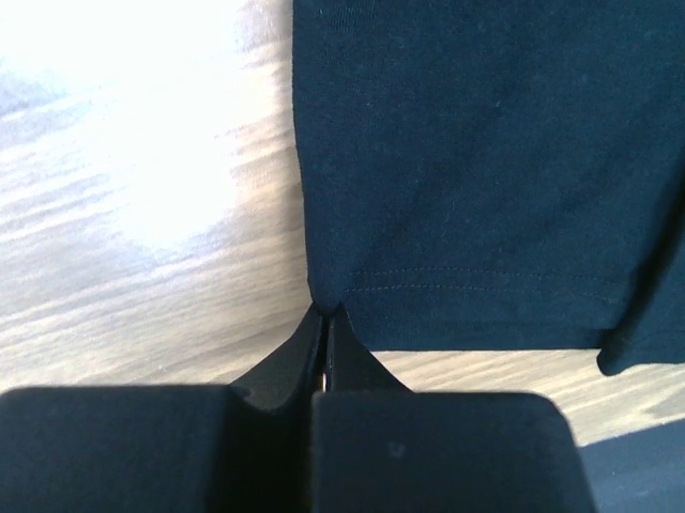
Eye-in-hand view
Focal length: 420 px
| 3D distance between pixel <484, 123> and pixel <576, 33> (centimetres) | 3.3 |
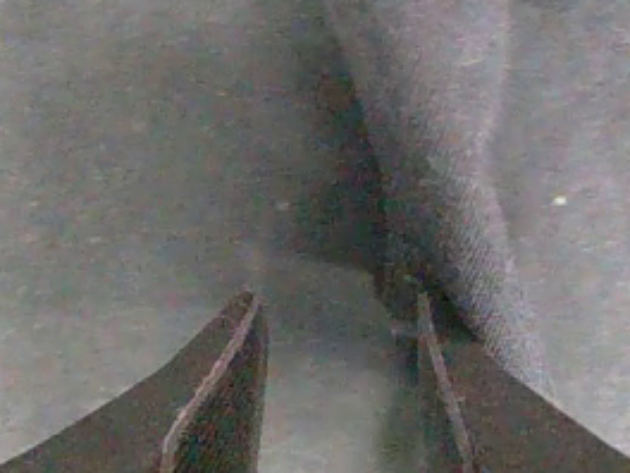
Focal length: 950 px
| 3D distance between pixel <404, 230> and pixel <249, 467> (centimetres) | 4.3 |
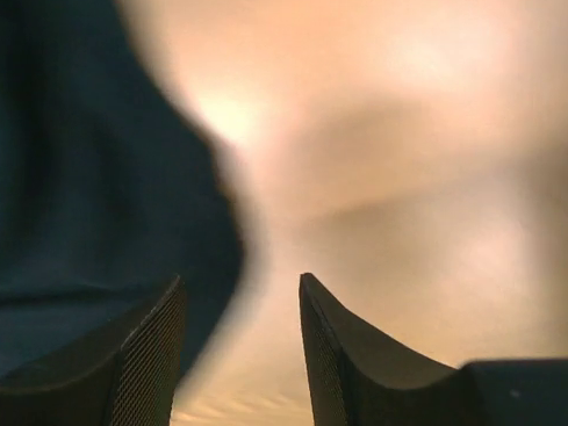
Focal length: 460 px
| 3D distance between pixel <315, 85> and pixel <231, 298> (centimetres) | 11.3 |
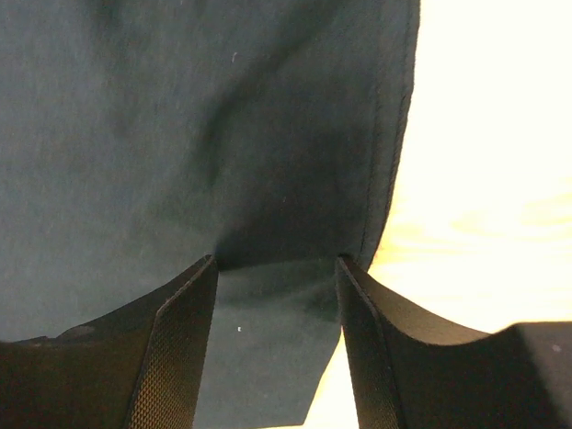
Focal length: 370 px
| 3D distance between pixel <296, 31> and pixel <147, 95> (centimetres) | 5.1 |
